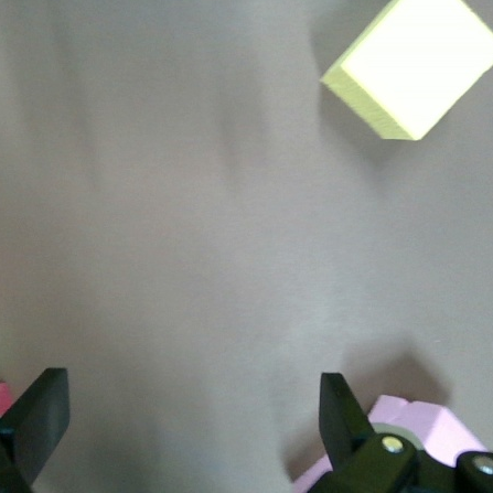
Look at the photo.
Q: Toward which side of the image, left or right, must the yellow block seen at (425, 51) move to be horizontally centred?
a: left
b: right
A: a
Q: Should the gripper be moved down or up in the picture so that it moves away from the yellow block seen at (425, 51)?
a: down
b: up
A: a
